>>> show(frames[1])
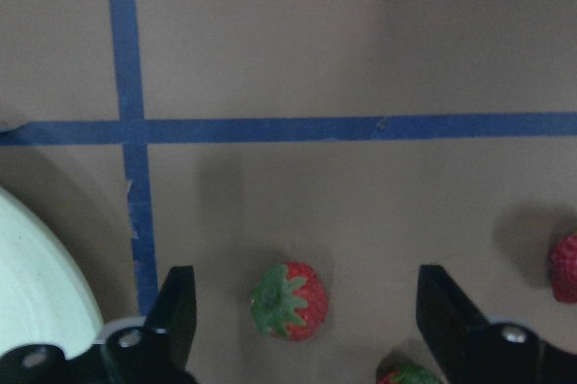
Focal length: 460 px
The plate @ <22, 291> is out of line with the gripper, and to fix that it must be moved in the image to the right.
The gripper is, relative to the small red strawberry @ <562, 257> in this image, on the left.
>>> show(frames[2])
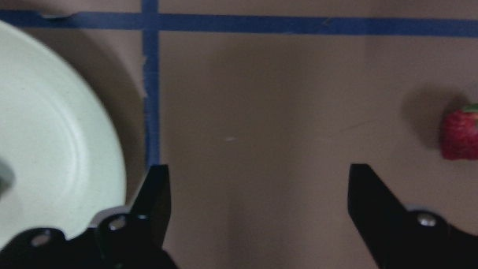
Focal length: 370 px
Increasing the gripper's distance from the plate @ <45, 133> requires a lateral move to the right.
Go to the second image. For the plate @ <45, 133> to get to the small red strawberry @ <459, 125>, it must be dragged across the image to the right.
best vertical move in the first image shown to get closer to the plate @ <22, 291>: down
